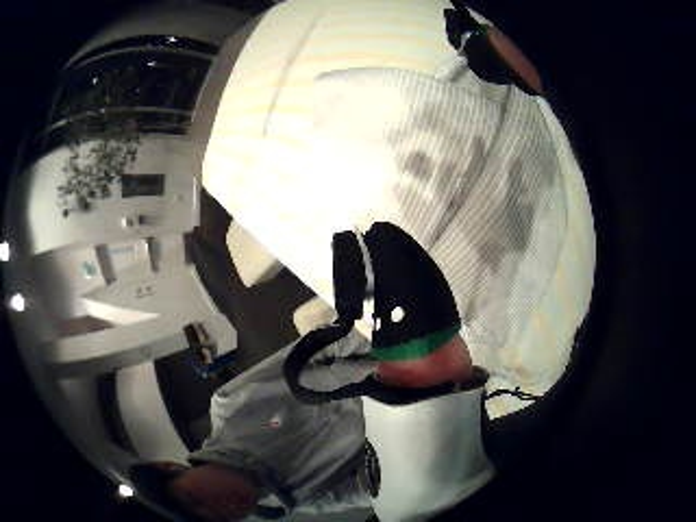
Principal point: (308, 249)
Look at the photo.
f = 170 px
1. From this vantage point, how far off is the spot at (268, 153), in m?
The depth is 0.319 m.
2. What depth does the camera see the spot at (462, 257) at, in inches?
Looks like 5.3 in.
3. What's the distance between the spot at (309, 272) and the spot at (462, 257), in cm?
The distance is about 22.7 cm.
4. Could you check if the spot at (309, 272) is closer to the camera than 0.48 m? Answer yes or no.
yes
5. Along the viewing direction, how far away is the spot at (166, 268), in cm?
That's 258.2 cm.
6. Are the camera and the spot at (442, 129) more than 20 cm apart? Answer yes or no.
no
